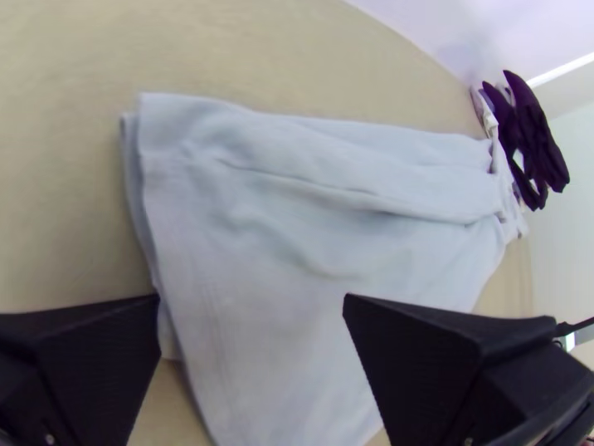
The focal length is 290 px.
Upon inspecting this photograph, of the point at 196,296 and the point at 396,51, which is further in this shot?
the point at 396,51

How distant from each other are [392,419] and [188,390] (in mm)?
85

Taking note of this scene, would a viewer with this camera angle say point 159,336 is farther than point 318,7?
No

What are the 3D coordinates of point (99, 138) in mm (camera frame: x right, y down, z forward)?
(-88, -40, 103)

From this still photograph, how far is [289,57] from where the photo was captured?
19.1cm

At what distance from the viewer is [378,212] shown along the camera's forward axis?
0.582ft

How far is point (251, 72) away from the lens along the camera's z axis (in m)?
0.17

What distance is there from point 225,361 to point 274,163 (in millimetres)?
94

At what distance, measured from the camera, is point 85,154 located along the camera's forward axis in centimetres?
9.8

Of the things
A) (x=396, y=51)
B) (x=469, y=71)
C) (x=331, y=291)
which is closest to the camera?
(x=331, y=291)

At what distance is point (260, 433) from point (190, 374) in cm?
5.2

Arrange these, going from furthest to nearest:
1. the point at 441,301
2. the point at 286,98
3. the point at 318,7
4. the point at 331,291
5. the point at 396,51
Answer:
1. the point at 396,51
2. the point at 318,7
3. the point at 441,301
4. the point at 286,98
5. the point at 331,291

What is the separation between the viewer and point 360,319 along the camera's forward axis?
0.323ft

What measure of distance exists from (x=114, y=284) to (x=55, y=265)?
1.07 inches

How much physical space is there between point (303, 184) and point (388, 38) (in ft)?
1.11

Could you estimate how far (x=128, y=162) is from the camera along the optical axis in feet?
0.35

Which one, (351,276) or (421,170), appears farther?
(421,170)

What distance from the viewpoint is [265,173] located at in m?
0.13

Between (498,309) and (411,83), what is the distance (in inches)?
14.28

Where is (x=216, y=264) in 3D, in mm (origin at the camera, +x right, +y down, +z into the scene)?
(-33, 17, 114)

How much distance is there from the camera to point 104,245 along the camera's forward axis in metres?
0.10

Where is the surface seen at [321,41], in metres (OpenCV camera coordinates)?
(0.027, -0.164, 0.224)

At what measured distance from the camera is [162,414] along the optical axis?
0.09 meters
